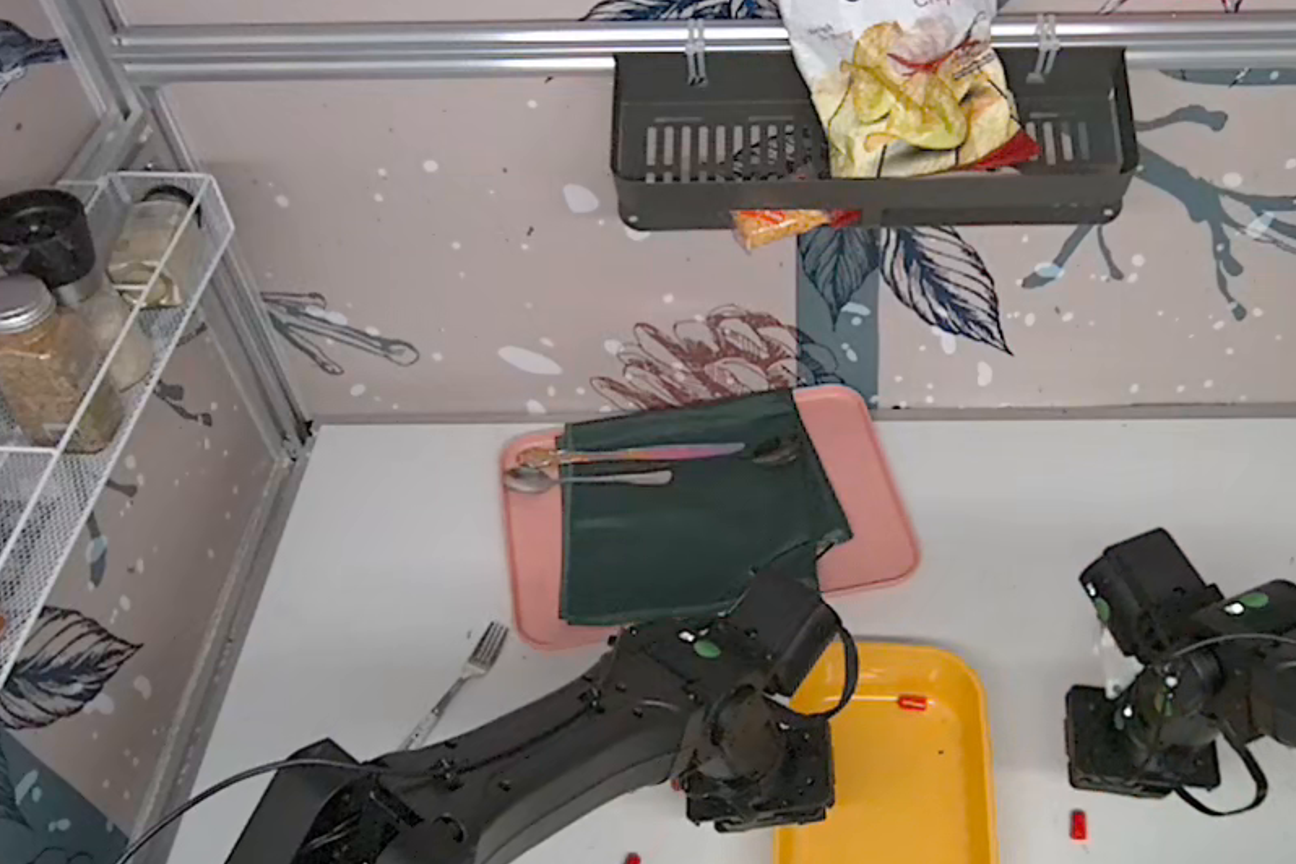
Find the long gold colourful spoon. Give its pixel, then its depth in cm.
(536, 452), 119.6 cm
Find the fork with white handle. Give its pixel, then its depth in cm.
(484, 655), 105.2 cm
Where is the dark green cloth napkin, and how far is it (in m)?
(621, 544), 1.122 m
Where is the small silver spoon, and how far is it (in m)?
(525, 478), 1.160 m
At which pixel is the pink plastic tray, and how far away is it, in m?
(879, 548), 1.111 m
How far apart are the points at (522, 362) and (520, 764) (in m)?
0.769
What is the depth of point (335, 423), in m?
1.244
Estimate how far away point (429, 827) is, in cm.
47.6
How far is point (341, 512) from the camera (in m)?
1.173
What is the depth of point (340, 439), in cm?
123.4
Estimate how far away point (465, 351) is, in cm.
122.6
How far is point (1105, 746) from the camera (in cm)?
79.9
